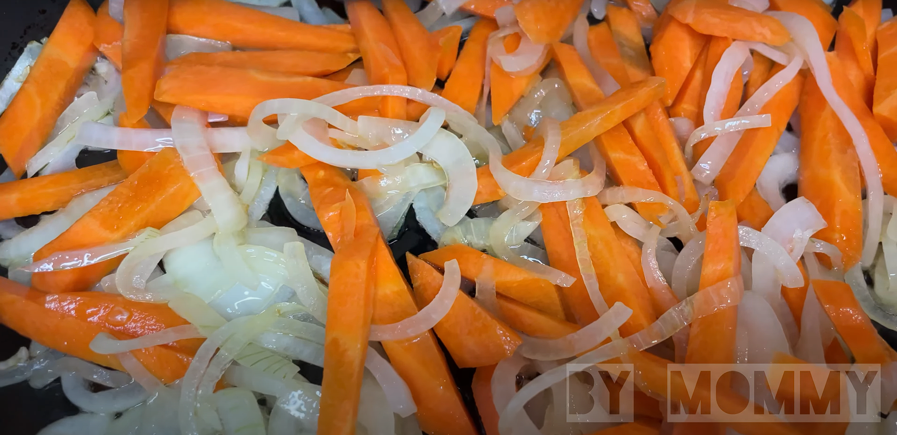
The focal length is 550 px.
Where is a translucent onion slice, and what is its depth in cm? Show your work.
Position in the image: (205, 168)
Edge pixels: (175, 107), (235, 231)
Apparent size = √((235 − 175)² + (231 − 107)²) = 138 px
True size ≈ 3.5 cm
Depth = focal length × true size ÷ apparent size = 550 × 3.5 ÷ 138 = 13.9 cm
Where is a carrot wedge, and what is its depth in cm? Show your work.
Position in the image: (275, 61)
Edge pixels: (170, 61), (354, 61)
Apparent size = 354 − 170 = 184 px
True size ≈ 5.1 cm
Depth = focal length × true size ÷ apparent size = 550 × 5.1 ÷ 184 = 15.2 cm
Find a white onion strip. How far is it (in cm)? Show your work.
Position in the image: (424, 312)
Edge pixels: (377, 341), (460, 280)
Apparent size = √((460 − 377)² + (341 − 280)²) = 103 px
True size ≈ 2.4 cm
Depth = focal length × true size ÷ apparent size = 550 × 2.4 ÷ 103 = 12.8 cm
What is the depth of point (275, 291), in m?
0.140
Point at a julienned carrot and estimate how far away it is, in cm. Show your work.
Position in the image: (243, 88)
Edge pixels: (157, 84), (403, 102)
Apparent size = √((403 − 157)² + (102 − 84)²) = 247 px
True size ≈ 6.4 cm
Depth = focal length × true size ÷ apparent size = 550 × 6.4 ÷ 247 = 14.3 cm
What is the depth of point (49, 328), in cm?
13.0
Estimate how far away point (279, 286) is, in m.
0.139
